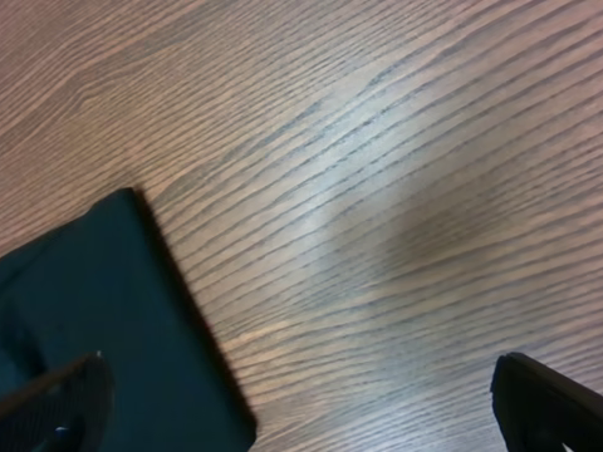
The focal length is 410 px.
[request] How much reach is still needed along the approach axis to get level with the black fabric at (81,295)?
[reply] 7.5 inches
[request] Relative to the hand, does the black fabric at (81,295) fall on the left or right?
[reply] left
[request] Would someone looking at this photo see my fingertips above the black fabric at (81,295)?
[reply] no
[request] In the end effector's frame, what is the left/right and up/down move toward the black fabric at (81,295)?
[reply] left 6.8 inches, down 4.3 inches
